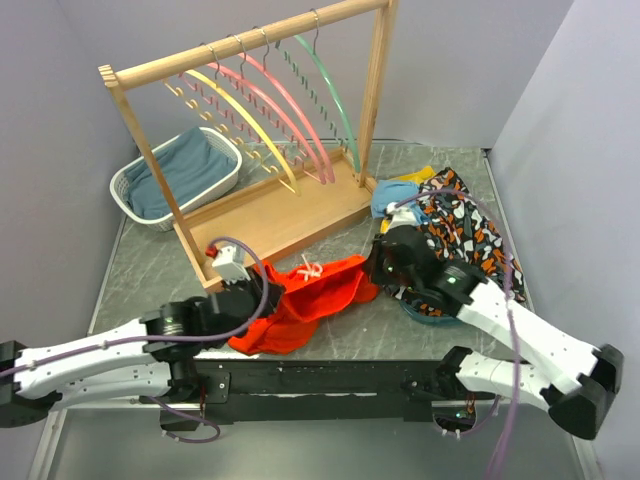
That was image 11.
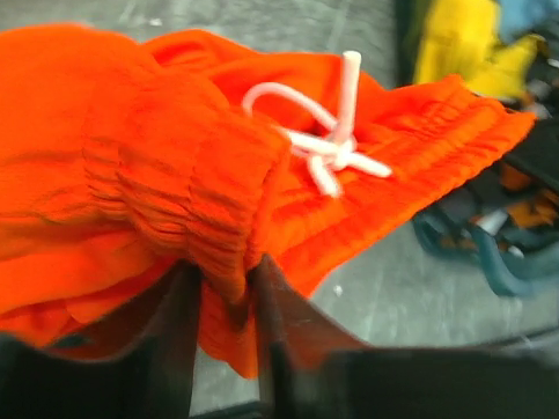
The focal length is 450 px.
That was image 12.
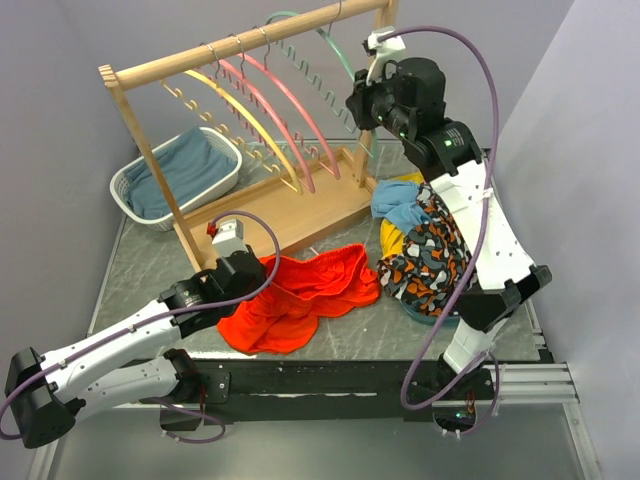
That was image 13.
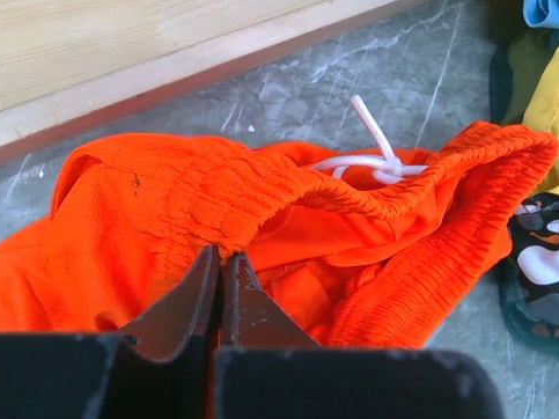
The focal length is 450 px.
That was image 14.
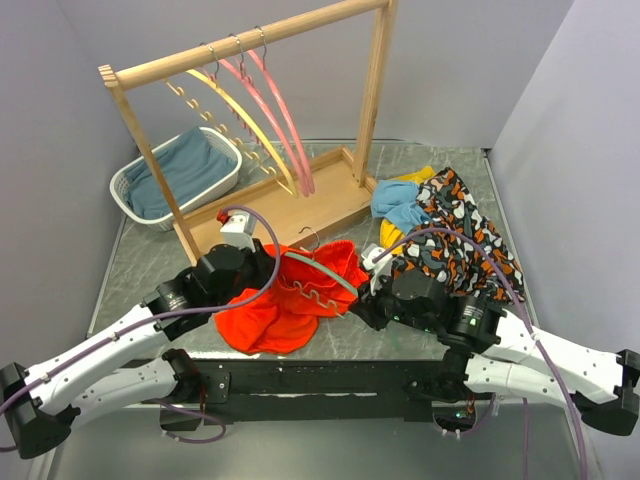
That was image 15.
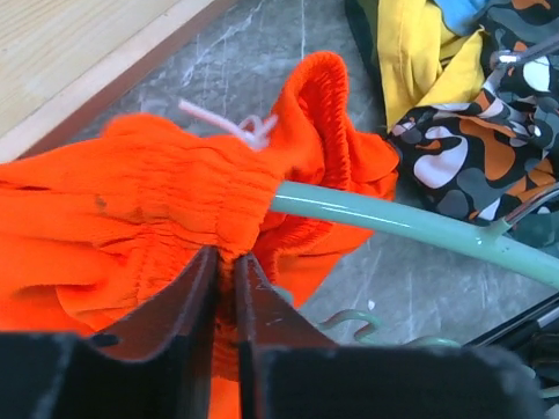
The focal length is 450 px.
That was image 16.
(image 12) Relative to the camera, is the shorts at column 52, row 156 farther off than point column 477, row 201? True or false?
false
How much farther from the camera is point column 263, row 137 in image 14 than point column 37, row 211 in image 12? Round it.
0.18 meters
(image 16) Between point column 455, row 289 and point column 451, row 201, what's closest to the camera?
point column 451, row 201
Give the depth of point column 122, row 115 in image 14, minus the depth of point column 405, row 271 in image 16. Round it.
-0.18 meters
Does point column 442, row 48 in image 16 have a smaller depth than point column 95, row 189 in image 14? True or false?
false
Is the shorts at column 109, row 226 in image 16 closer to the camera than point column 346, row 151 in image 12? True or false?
true
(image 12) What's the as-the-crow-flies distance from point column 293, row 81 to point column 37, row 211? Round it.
approx. 0.17 meters
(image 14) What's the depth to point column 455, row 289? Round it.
approx. 0.27 meters
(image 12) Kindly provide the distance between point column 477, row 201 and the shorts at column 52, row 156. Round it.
approx. 0.30 meters
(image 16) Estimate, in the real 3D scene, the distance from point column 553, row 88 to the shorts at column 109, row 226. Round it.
approx. 0.36 meters
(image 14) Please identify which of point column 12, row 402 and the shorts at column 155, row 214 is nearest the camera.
point column 12, row 402
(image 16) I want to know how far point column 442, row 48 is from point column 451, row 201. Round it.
approx. 0.14 meters
